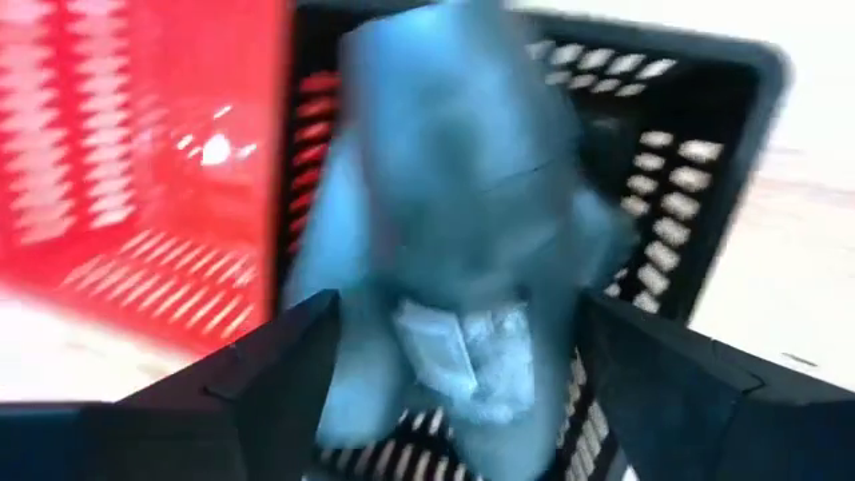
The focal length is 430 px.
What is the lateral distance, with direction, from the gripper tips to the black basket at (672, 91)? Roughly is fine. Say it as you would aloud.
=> Right: six centimetres
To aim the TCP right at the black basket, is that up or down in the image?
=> Up
